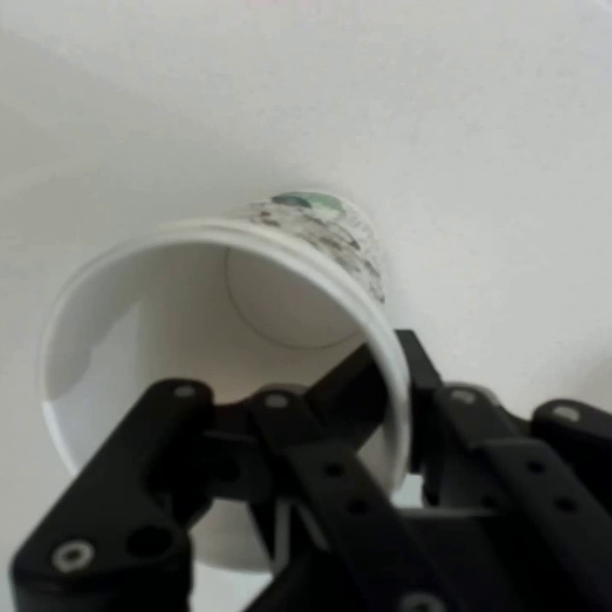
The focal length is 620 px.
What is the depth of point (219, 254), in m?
0.253
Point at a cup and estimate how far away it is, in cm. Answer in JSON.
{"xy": [231, 300], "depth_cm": 26.3}
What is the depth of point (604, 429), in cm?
11.5
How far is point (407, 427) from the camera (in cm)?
14.1
